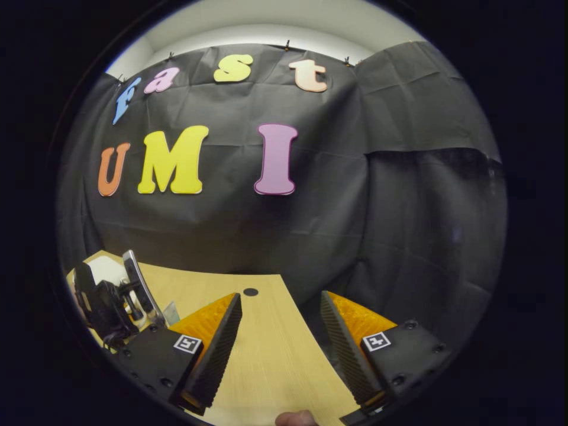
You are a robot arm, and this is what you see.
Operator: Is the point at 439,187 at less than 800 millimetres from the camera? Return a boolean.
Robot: true
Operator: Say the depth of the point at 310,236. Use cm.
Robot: about 83.1 centimetres
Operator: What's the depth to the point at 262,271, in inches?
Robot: about 31.3 inches
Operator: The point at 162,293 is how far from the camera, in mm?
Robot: about 522 millimetres
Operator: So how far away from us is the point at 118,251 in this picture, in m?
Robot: about 0.669 metres
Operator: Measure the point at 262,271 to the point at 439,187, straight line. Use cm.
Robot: about 82.1 centimetres
